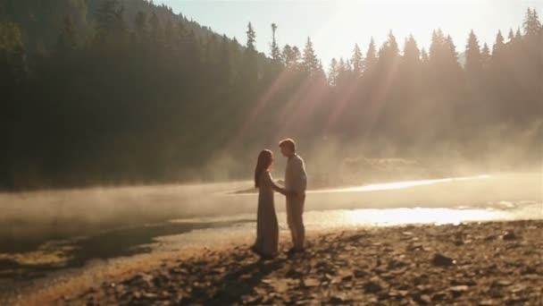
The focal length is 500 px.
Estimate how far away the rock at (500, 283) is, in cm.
875.8
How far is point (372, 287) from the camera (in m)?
9.578
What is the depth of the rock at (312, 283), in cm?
1028.9
